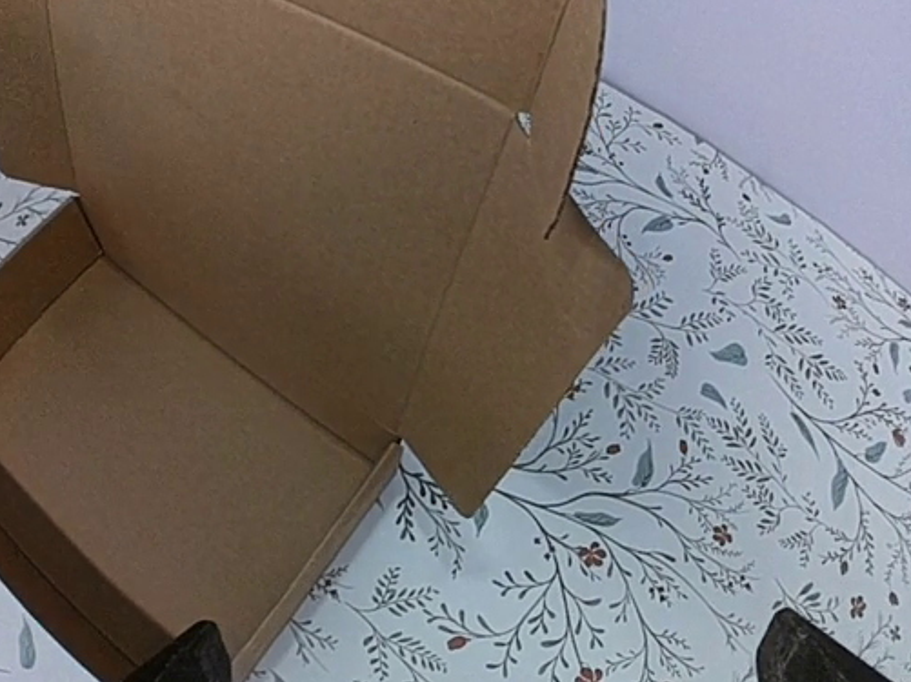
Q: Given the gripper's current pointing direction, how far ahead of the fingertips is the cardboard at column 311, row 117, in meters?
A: 0.142
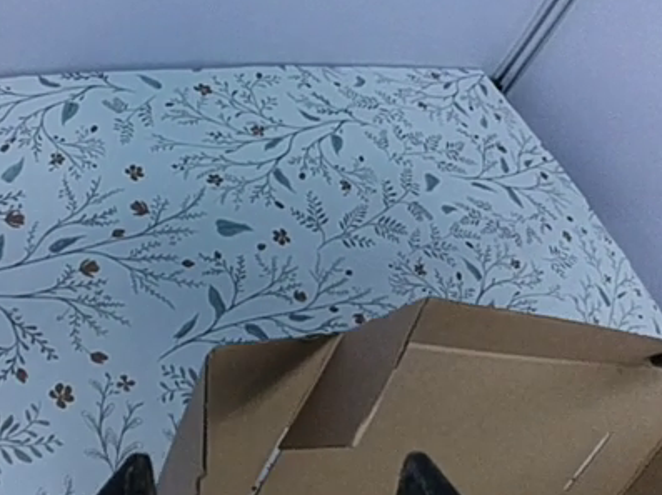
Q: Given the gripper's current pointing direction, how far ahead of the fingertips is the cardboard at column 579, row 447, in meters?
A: 0.153
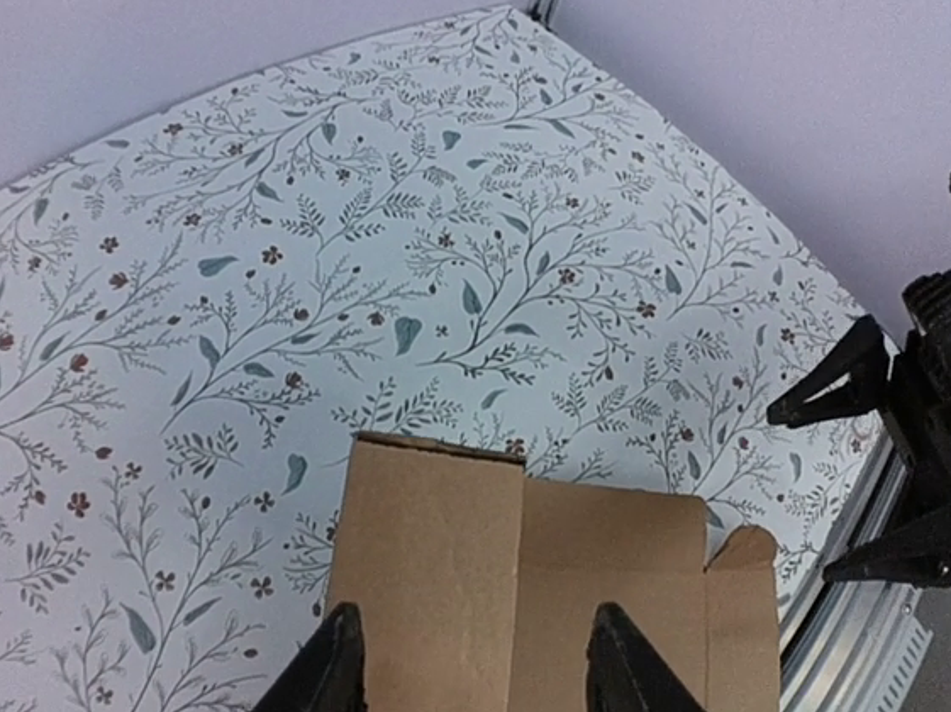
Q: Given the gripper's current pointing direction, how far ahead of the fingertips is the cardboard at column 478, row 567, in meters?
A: 0.066
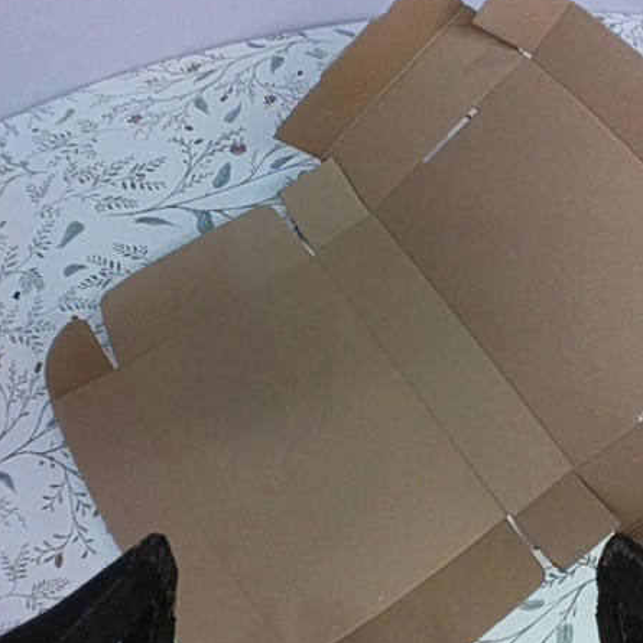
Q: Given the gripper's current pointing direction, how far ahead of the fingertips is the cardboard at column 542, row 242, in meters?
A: 0.265
